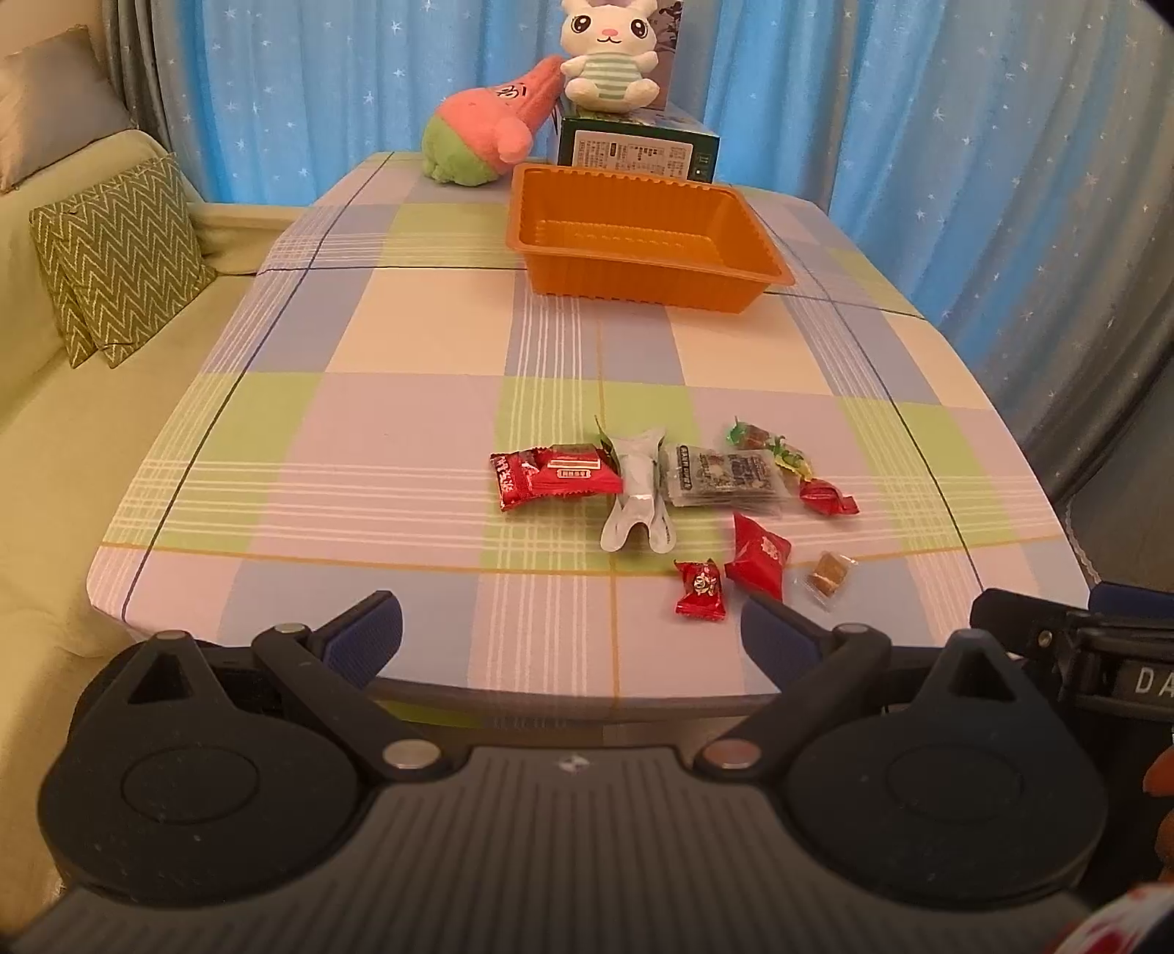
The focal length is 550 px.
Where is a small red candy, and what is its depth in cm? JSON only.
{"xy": [703, 601], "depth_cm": 30.0}
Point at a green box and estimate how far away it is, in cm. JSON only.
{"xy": [666, 144], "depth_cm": 61.0}
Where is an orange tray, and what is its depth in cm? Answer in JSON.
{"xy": [593, 233], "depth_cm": 60.7}
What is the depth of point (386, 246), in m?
0.56
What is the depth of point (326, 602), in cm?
28.4
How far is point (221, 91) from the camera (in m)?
0.92
